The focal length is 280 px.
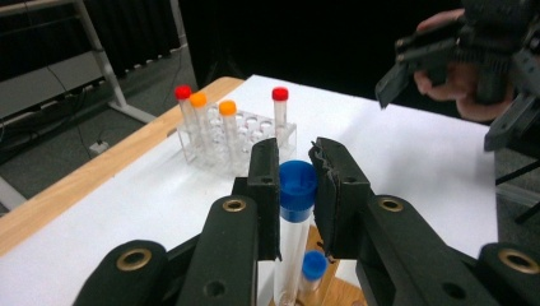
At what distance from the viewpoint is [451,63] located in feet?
0.822

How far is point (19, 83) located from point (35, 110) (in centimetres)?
57.8

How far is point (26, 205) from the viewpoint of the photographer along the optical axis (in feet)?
1.353

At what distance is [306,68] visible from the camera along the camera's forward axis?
4.346 ft

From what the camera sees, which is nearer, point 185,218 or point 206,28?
point 185,218

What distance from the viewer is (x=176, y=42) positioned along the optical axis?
255.0 cm

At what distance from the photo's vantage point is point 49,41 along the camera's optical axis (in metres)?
1.674

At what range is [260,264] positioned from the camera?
1.003 ft

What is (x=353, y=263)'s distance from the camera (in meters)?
0.303

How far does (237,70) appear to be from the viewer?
161.0cm

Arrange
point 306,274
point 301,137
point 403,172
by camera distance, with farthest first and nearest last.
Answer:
point 301,137 → point 403,172 → point 306,274

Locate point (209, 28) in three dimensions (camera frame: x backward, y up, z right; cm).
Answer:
(-147.3, 66.5, -31.8)

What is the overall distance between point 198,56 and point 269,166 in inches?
64.41

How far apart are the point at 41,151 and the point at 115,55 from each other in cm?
95.3

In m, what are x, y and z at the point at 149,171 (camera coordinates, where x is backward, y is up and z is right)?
(-0.429, -0.029, -0.186)

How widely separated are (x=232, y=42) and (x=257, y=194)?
62.61 inches

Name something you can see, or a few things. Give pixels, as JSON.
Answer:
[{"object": "blue-capped tube", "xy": [294, 236]}]
